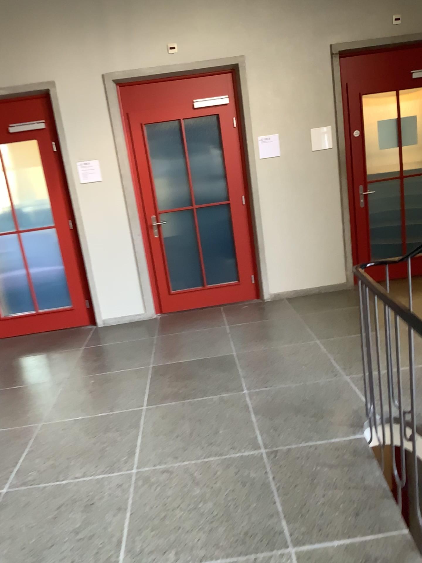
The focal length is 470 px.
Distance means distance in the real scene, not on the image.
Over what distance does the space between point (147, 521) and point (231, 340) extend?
2.12m

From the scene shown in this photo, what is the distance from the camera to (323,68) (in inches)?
183

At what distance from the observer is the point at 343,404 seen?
2838mm

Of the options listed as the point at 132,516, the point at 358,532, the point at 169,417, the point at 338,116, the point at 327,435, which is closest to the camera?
the point at 358,532

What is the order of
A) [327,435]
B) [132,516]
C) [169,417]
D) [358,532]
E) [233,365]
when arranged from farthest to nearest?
[233,365]
[169,417]
[327,435]
[132,516]
[358,532]

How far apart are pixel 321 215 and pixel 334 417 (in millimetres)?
2728

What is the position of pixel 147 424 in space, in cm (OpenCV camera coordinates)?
(-40, 90, 292)

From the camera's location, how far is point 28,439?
2926 mm

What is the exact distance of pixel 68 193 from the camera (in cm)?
476

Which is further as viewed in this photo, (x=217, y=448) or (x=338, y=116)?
(x=338, y=116)

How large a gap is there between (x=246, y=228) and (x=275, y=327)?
116cm

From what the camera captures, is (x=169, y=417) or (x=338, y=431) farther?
(x=169, y=417)

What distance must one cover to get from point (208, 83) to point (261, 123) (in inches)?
25.6

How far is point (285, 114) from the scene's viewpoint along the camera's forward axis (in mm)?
4707

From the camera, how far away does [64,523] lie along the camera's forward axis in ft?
7.11

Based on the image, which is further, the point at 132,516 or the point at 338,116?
the point at 338,116

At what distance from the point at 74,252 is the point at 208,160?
1684 millimetres

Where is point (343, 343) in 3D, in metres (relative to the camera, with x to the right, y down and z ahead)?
(1.04, 0.50, 3.74)

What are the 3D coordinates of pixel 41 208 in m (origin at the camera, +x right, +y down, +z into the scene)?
(-1.74, -0.73, 4.81)

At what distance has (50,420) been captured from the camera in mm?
3141

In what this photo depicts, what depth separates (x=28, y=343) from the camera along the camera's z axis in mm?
4711

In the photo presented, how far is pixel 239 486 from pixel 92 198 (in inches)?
132

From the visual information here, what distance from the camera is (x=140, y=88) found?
15.2ft
